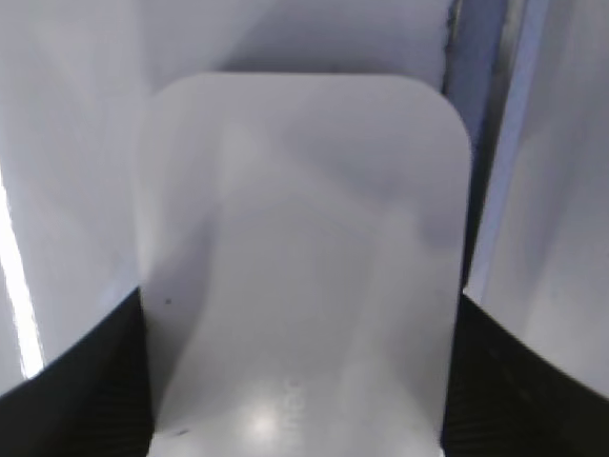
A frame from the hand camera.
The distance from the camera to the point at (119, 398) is 8.8 centimeters.
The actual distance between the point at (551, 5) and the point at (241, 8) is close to 6.1 centimeters.
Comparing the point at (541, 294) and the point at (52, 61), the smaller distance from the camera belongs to the point at (52, 61).
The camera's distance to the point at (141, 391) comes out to 9.9 centimeters.
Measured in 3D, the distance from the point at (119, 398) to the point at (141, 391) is 1.1 centimeters.
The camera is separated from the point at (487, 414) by 8.8 centimeters.
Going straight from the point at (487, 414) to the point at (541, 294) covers 5.7 centimeters.
